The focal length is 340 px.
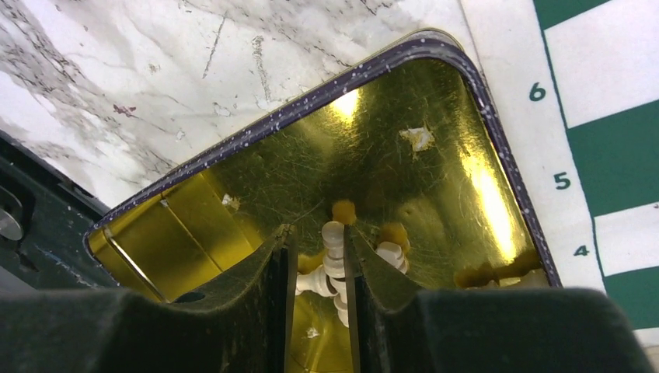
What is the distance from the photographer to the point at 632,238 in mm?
135

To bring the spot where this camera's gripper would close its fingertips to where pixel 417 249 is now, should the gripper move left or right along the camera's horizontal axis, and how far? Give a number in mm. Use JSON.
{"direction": "right", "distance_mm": 47}

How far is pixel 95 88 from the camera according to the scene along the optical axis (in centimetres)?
17.3

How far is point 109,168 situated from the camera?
0.652ft

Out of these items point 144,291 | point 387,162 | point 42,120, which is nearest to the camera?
point 387,162

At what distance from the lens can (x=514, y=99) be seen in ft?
0.40

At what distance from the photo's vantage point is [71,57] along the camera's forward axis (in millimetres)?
167

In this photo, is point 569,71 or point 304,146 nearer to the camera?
point 569,71

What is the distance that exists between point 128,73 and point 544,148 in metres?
0.19

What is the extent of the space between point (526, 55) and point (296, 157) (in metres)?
0.10

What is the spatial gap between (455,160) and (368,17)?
0.07 meters

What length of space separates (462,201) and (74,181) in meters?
0.23

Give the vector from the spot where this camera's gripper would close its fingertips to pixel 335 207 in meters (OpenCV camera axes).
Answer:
(0.007, -0.010, 0.015)

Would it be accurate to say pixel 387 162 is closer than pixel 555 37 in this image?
No

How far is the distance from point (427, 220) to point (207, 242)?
0.13 m

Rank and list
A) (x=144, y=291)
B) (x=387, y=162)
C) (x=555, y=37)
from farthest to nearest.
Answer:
(x=144, y=291), (x=387, y=162), (x=555, y=37)

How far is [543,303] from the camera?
33 millimetres

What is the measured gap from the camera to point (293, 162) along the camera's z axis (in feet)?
0.52

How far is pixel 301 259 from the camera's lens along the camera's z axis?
18.5cm

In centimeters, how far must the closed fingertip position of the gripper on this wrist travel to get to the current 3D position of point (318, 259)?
3.8

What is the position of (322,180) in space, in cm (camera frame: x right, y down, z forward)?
(-0.4, -0.4, 15.9)

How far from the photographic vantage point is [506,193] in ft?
0.46

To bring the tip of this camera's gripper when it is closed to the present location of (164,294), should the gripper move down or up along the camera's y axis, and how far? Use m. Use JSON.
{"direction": "down", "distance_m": 0.036}

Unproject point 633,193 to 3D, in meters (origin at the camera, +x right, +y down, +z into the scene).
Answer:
(0.115, 0.002, 0.127)

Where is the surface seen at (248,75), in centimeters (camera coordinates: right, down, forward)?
(-3.6, -4.9, 14.7)

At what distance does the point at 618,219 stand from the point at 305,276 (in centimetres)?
14.0

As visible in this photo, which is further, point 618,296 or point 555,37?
point 618,296
